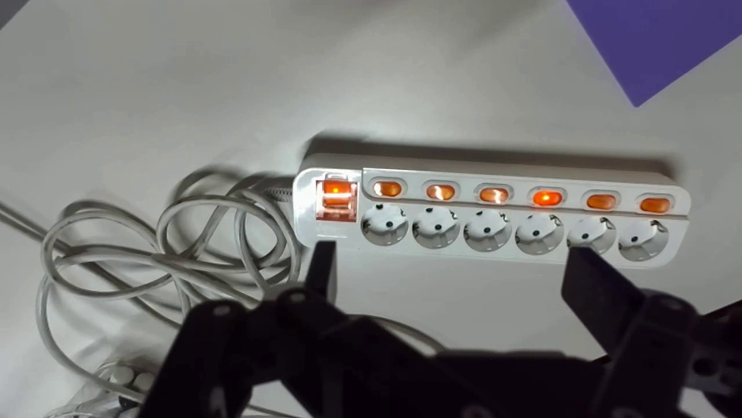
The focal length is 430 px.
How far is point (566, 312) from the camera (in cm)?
43.1
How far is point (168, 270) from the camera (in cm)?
39.0
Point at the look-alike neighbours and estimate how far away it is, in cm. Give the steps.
Position in the image: (600, 202)
Edge pixels: (586, 200), (616, 203)
Apparent size = sqrt((616 - 586)^2 + (203 - 200)^2) = 30 px
Real size: about 2.3 cm
Depth = focal length * real size / apparent size = 430 * 2.3 / 30 = 33.0 cm
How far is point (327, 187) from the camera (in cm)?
33.4
